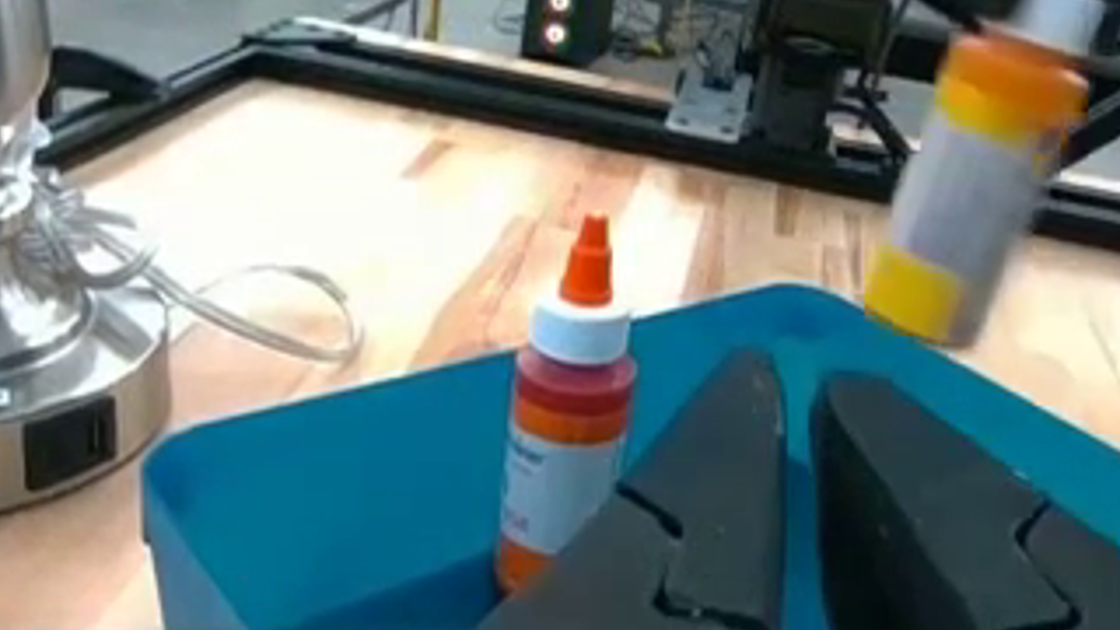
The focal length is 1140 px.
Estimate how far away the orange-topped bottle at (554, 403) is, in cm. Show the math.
Physical size ≈ 3.4 cm
Edge pixels: (511, 399), (626, 412)
Apparent size = √((626 − 511)² + (412 − 399)²) = 116 px
Depth = focal length × physical size ÷ apparent size = 1140 × 3.4 ÷ 116 = 33.4 cm
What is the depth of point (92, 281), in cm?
43.0
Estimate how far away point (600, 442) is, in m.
0.34
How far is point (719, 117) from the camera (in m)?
0.92
